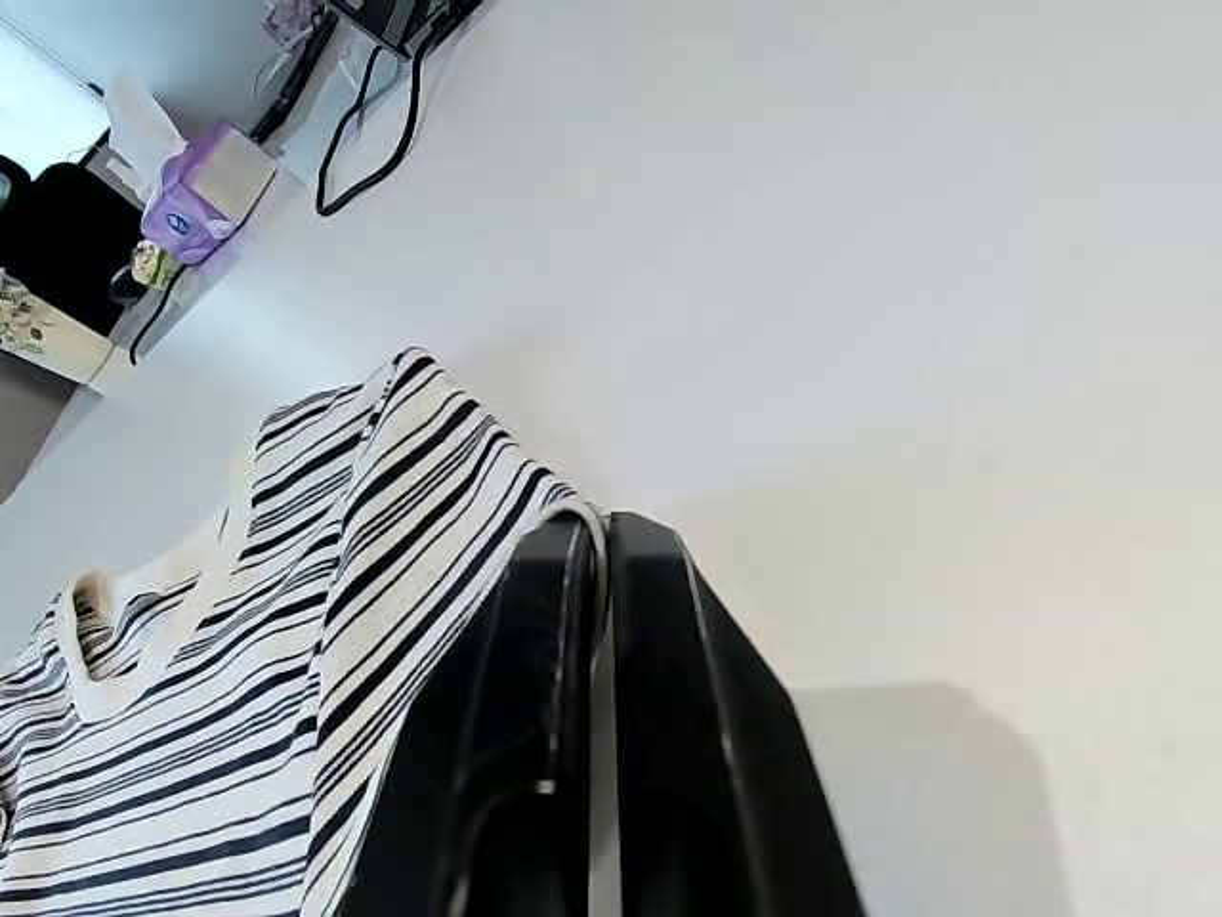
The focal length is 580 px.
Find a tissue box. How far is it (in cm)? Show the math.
Pixel: (214, 182)
Opposite edges: (162, 245), (248, 140)
Apparent span = sqrt((248 - 162)^2 + (245 - 140)^2) = 136 px
Real span ≈ 14.2 cm
Depth = focal length * real span / apparent span = 580 * 14.2 / 136 = 60.6 cm
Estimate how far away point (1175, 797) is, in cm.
6.2
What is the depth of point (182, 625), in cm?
20.6
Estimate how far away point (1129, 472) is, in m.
0.077
